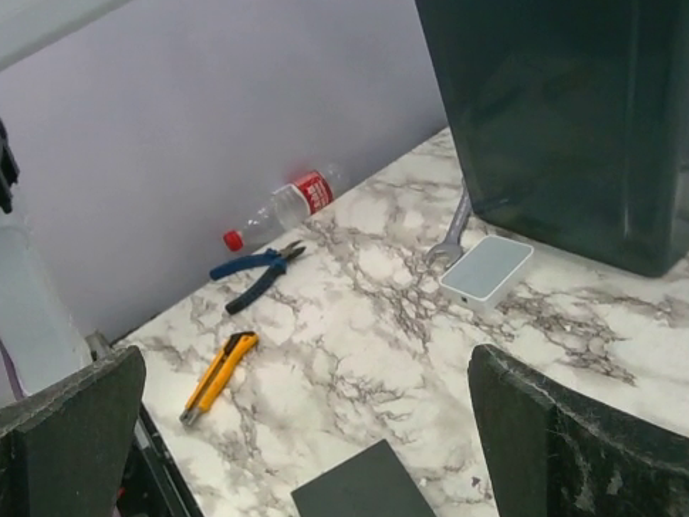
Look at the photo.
Let me know the depth of point column 605, row 280. Answer: Roughly 61.1cm from the viewpoint.
Let me know the depth of point column 551, row 324. Answer: Roughly 58.6cm from the viewpoint.
Let me know the depth of point column 121, row 247. Answer: Roughly 80.2cm from the viewpoint.
Let me know the depth of point column 684, row 429. Answer: Roughly 45.7cm from the viewpoint.
Let me know the depth of point column 475, row 279. Answer: Roughly 64.2cm from the viewpoint.
Let me know the depth of point column 281, row 425. Answer: Roughly 58.4cm from the viewpoint.
In this picture, how far from the camera is point column 649, row 111? Answer: Estimated at 47.4cm.
Any idea how far point column 121, row 247 is from point column 605, row 280? Answer: They're about 64.0cm apart.
